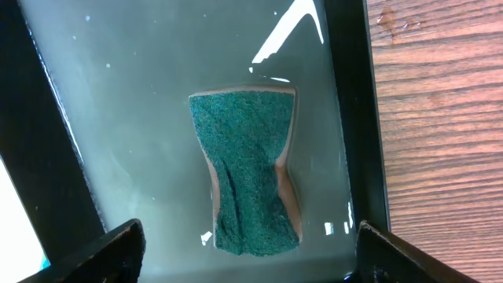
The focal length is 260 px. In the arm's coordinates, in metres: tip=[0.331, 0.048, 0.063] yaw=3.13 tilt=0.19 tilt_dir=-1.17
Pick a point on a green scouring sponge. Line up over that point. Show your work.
Green scouring sponge: at (241, 115)
Where the gripper would land: (255, 187)
Offset right in the image ≈ -0.007 m
Offset up in the image ≈ 0.038 m
Image right, in the arm's axes = (cos(yaw), sin(yaw)) = (cos(3.13), sin(3.13)) = (-1.000, 0.012)
Image up, in the arm's axes = (-sin(yaw), cos(yaw)) = (-0.012, -1.000)
Move = offset right × image right + offset up × image up = -0.007 × (-1.000, 0.012) + 0.038 × (-0.012, -1.000) = (0.007, -0.038) m
Goal = tip + move = (0.331, 0.048) + (0.007, -0.038) = (0.338, 0.010) m
Length of the move = √(0.007² + (-0.038)²) = 0.039 m
Lined up already (within 0.02 m)? 0.039 ≥ 0.02, so no
